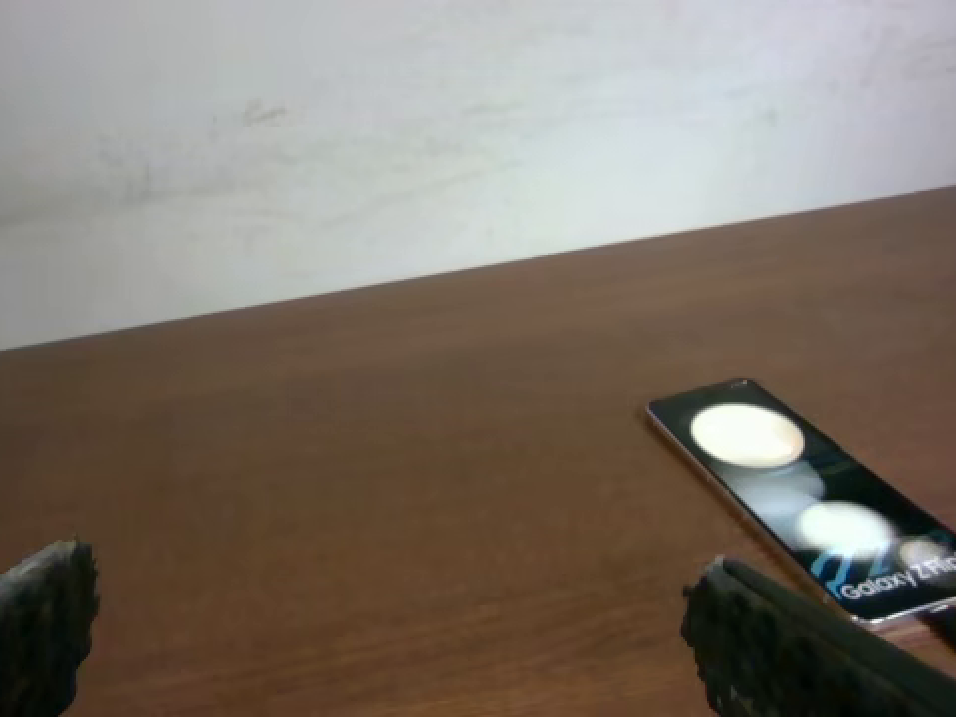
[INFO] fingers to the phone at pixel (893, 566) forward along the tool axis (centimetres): 13.6
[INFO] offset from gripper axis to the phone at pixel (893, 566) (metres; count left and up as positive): -0.209, -0.127
